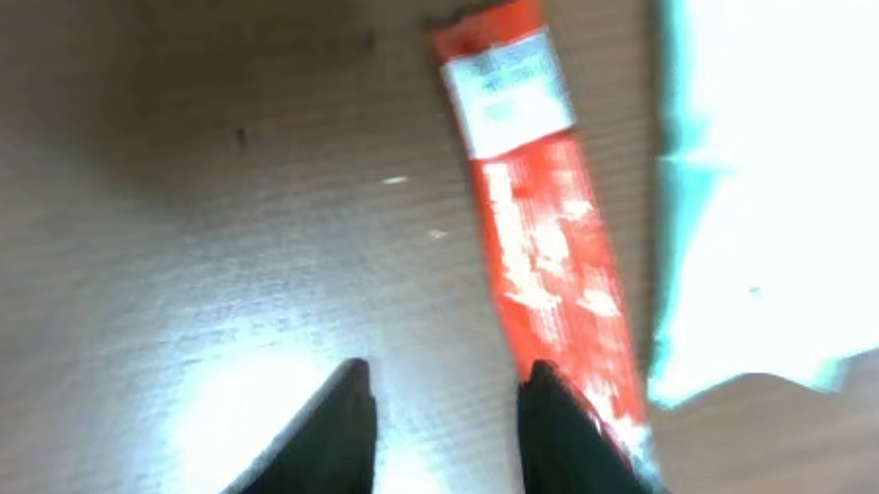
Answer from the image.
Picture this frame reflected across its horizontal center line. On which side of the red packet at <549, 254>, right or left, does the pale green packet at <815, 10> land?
right
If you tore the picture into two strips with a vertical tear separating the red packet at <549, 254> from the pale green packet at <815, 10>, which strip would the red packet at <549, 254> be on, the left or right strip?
left
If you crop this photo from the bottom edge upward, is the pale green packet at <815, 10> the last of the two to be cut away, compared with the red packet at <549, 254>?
yes
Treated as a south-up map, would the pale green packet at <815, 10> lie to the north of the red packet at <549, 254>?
no
